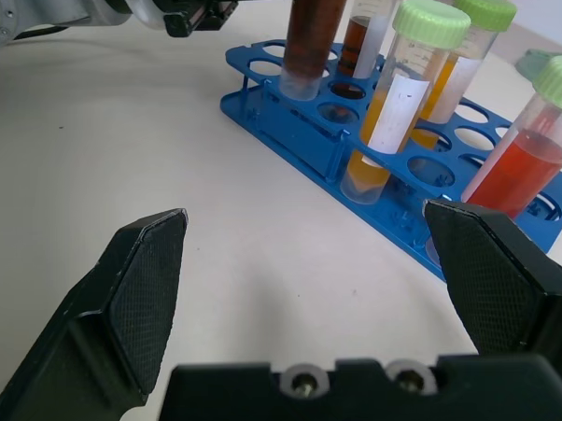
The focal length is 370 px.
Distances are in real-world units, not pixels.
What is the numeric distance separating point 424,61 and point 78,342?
0.181 m

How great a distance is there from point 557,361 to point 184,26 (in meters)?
0.214

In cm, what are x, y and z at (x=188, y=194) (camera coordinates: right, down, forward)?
(-5.6, -1.0, 22.5)

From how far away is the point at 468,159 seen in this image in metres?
0.233

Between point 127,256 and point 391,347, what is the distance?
150 millimetres

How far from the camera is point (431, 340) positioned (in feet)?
0.613

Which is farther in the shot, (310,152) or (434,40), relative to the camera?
(310,152)

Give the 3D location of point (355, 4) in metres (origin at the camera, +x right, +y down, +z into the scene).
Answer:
(0.052, -0.143, 0.255)

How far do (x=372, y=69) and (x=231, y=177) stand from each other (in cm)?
13.9

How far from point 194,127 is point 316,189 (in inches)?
4.04

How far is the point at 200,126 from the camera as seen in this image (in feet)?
0.906

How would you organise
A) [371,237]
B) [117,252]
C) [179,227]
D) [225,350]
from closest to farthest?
[117,252]
[179,227]
[225,350]
[371,237]

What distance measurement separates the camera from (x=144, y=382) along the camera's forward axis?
0.229 ft

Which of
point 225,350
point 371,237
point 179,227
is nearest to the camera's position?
point 179,227

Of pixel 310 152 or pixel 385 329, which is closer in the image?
pixel 385 329

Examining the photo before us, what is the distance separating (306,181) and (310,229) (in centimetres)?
4.4

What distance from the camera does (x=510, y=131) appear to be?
0.171m

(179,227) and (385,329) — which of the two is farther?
(385,329)

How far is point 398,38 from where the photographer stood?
0.179 m

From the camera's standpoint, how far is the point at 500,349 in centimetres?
6.9

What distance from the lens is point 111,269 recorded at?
6.7 cm

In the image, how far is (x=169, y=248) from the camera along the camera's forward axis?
0.089 m

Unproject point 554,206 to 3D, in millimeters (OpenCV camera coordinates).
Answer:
(166, -2, 223)
